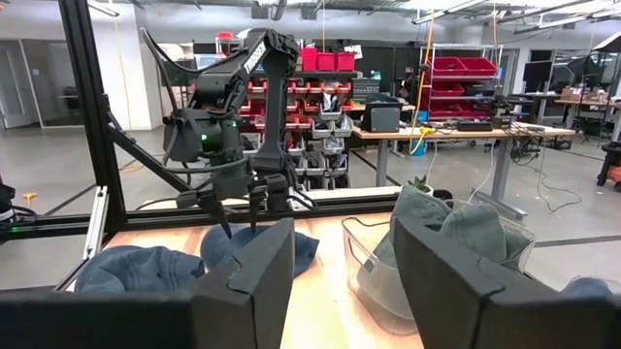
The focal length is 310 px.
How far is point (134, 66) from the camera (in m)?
4.802
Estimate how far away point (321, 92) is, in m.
2.259
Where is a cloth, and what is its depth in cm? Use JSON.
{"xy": [130, 268], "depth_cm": 47.7}
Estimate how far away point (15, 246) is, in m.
2.304
